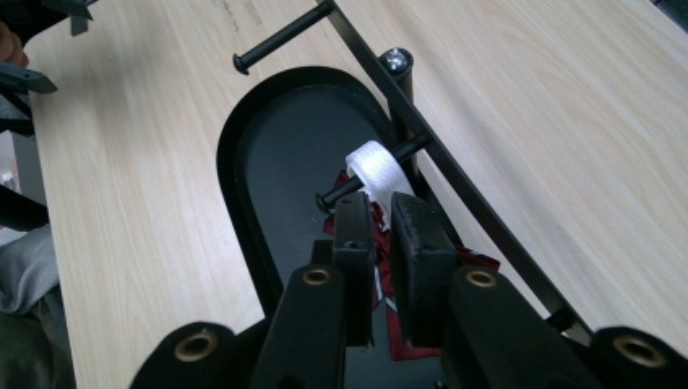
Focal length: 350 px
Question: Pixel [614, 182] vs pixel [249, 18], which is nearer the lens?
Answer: Pixel [614, 182] is closer to the camera.

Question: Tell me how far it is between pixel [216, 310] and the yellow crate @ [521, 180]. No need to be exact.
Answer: I can't tell, because I don't see any yellow crate.

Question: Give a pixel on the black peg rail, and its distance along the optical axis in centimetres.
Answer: [455, 180], 10 cm

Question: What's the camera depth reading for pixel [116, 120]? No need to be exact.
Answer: 39 cm from the camera.

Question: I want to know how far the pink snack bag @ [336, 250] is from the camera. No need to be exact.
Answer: I don't see a pink snack bag.

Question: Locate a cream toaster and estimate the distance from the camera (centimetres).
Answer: I don't see the cream toaster anywhere in the frame.

